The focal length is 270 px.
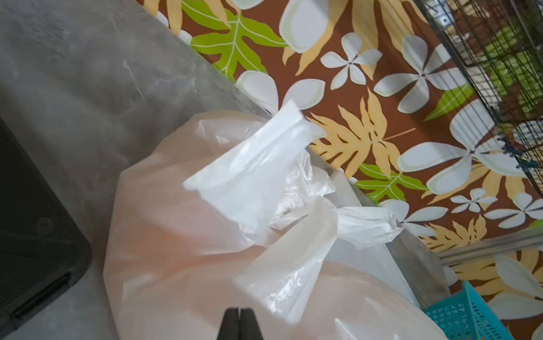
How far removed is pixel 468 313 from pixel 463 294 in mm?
41

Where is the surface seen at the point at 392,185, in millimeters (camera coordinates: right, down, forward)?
(296, 36, 728)

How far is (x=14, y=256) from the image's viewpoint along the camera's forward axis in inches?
5.60

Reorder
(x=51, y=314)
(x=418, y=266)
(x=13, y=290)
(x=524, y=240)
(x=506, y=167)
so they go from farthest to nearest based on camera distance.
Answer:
(x=524, y=240), (x=418, y=266), (x=506, y=167), (x=51, y=314), (x=13, y=290)

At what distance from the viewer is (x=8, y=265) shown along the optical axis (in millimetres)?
139

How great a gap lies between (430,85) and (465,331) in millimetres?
420

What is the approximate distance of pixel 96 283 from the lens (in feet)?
0.72

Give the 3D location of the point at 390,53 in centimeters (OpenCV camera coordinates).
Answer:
(19.6, -18.4, 49.0)

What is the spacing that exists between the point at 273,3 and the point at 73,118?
33.7 cm

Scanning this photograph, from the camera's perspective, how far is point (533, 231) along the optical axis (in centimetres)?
80.8

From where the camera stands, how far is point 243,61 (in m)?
0.51

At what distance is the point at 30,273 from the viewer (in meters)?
0.14

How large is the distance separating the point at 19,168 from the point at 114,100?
0.16 metres

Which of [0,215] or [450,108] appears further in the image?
[450,108]

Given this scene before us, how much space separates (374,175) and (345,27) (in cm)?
35.9

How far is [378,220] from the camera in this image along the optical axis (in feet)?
1.09

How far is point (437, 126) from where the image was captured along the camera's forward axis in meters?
0.59

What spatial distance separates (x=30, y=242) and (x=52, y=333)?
0.270 feet

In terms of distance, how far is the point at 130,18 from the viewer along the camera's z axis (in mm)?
382

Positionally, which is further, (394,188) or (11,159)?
(394,188)

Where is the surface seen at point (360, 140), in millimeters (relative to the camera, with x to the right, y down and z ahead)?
(192, -61, 630)

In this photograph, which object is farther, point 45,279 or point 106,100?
point 106,100

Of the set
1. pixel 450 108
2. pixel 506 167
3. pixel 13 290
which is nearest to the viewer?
pixel 13 290
